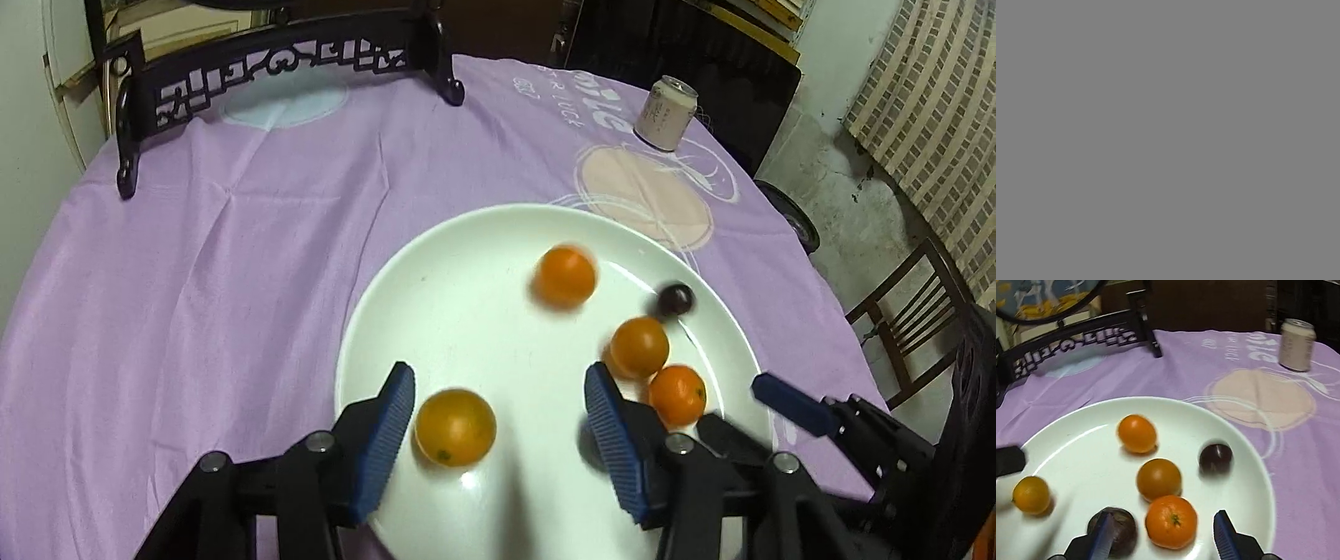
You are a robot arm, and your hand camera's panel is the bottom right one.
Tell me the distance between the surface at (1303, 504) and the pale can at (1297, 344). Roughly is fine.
12 inches.
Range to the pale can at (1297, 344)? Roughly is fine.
14 inches.
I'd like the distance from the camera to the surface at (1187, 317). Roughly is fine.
41 inches.
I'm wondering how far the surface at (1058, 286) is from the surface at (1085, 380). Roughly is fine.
9 inches.
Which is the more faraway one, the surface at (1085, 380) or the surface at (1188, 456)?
The surface at (1085, 380).
